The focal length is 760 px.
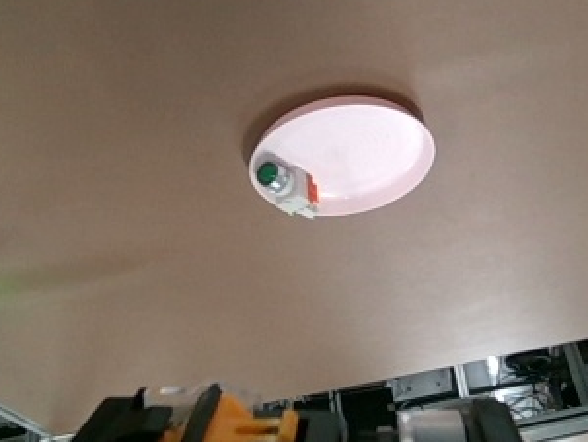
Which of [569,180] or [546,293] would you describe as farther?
[546,293]

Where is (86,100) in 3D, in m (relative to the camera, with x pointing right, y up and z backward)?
(-0.178, 0.105, -0.658)

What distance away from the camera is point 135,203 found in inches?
31.34

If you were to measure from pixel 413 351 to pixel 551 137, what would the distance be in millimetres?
560

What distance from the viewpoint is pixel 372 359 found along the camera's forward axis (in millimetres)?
1239

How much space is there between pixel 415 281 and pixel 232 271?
0.827 feet

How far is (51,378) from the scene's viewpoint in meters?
1.166

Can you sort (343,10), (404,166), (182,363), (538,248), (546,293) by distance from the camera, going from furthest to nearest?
(182,363)
(546,293)
(538,248)
(404,166)
(343,10)

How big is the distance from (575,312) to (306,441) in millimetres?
1133

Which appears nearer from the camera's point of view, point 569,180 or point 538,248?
point 569,180

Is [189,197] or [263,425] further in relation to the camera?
[189,197]

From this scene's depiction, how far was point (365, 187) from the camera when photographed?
2.617ft

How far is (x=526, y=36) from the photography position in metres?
0.633

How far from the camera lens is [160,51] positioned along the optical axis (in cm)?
61.5

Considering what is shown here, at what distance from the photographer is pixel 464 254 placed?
0.967 meters

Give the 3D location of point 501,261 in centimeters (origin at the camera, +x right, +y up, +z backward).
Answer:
(27.7, -5.4, -99.4)

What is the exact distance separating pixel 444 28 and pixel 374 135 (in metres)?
0.137

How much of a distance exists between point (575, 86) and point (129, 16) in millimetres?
414

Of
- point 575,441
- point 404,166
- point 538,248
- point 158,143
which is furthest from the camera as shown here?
point 575,441

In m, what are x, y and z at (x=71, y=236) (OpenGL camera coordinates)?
(-0.240, -0.016, -0.840)

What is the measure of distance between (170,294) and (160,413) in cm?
84.5

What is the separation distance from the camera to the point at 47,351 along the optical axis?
108.4cm

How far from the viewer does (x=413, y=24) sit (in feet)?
2.006
